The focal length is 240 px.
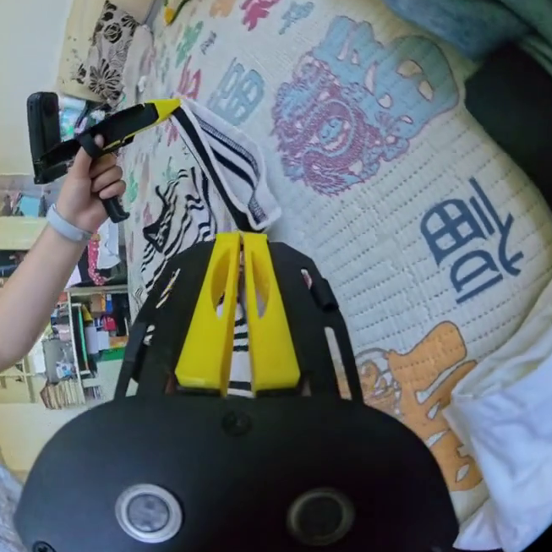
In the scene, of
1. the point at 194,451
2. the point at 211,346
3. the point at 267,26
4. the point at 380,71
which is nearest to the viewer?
the point at 194,451

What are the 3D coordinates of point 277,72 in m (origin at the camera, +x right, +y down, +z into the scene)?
(0.012, -0.244, 0.222)

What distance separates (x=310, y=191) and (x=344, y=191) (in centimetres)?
3.8

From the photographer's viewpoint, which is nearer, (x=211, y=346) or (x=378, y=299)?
(x=211, y=346)

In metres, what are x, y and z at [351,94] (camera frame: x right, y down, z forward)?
(0.074, -0.156, 0.168)

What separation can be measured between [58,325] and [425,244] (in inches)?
118.05

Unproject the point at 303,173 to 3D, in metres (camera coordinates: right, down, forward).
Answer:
(0.029, -0.099, 0.220)

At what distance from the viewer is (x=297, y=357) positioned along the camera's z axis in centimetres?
7.0

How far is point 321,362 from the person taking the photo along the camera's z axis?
69 mm

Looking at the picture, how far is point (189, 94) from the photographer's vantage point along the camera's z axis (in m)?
0.391

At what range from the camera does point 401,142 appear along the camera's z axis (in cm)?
14.8

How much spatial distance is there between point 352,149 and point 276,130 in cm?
10.7

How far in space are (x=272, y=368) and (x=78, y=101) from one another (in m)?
2.280

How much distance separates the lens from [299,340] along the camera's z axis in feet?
0.243

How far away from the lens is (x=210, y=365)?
64 millimetres

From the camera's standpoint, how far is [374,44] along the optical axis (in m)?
0.137

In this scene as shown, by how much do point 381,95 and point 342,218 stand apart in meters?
0.110

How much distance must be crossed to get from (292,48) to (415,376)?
1.138ft

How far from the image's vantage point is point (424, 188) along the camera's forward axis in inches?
5.61

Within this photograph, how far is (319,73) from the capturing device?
184mm

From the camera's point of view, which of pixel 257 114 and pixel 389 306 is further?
pixel 257 114

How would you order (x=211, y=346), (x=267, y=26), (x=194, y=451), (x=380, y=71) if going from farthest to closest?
(x=267, y=26), (x=380, y=71), (x=211, y=346), (x=194, y=451)
